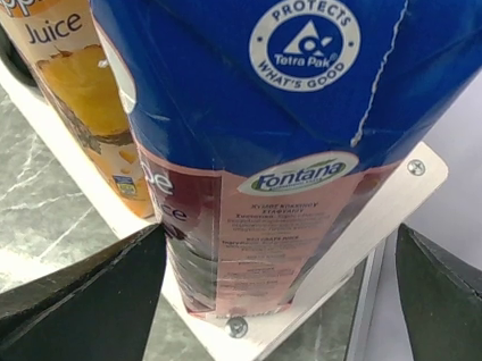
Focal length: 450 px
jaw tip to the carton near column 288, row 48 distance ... 9 centimeters.
